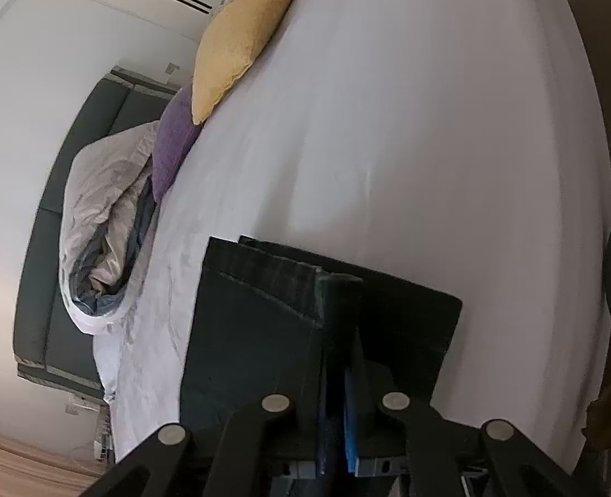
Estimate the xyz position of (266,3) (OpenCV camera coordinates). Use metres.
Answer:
(-0.085, -0.488, 0.550)

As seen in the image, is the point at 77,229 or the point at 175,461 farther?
the point at 77,229

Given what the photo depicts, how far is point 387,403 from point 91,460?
253.6cm

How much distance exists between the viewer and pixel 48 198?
163.9cm

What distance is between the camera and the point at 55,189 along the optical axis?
166.3 centimetres

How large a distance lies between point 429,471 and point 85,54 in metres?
2.79

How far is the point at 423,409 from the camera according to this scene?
73mm

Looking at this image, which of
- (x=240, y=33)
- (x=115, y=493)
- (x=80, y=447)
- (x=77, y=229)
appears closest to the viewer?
(x=115, y=493)

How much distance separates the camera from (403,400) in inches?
3.02

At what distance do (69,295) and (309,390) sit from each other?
113.5 centimetres

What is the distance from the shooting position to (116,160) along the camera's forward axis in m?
1.15

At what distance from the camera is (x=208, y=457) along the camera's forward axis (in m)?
0.06

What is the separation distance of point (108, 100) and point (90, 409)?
2032 millimetres

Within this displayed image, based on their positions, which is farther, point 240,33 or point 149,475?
point 240,33

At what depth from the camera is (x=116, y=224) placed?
105.3 centimetres

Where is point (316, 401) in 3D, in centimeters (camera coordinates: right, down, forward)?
(0.2, 3.9, 8.1)

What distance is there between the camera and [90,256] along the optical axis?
97.3cm

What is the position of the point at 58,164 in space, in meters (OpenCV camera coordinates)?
(-1.567, -0.518, 1.680)

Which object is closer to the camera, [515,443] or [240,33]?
[515,443]

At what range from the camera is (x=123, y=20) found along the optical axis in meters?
1.92

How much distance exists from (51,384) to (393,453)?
2.33 meters

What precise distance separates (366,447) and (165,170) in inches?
42.69

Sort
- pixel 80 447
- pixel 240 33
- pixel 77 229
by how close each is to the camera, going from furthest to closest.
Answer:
pixel 80 447 > pixel 77 229 > pixel 240 33
